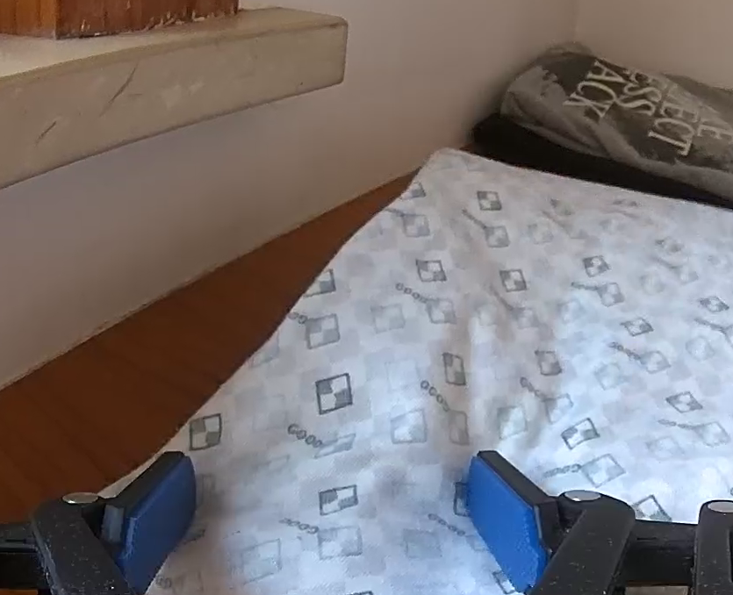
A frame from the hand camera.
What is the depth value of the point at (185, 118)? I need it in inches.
7.5 in
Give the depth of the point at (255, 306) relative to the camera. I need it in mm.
272 mm
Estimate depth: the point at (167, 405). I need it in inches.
8.4 in
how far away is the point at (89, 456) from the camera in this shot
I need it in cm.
18.8 cm
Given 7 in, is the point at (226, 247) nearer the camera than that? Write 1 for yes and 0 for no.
0
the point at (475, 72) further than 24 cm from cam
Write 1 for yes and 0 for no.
1
